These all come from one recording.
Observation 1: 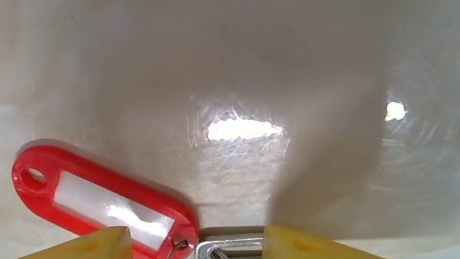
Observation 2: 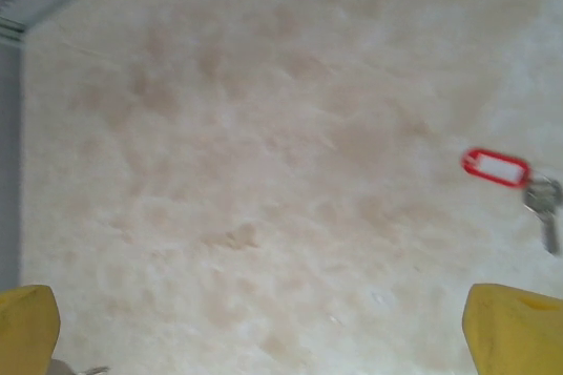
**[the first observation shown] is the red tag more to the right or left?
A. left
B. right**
A.

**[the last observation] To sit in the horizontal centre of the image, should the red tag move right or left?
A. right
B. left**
B.

